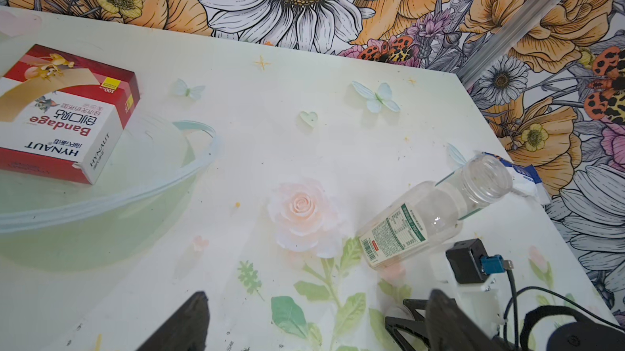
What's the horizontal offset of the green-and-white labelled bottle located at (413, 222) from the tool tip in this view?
It comes to 9.8 cm to the right.
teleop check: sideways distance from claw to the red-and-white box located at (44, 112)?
That's 28.5 cm to the left.
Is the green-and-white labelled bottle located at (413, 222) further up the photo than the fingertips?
Yes.
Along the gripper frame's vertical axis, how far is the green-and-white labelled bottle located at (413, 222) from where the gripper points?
It's 9.9 cm down in the gripper's frame.
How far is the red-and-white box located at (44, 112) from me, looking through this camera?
Roughly 27.4 cm.
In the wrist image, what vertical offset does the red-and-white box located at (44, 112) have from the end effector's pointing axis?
It's 0.2 cm up.
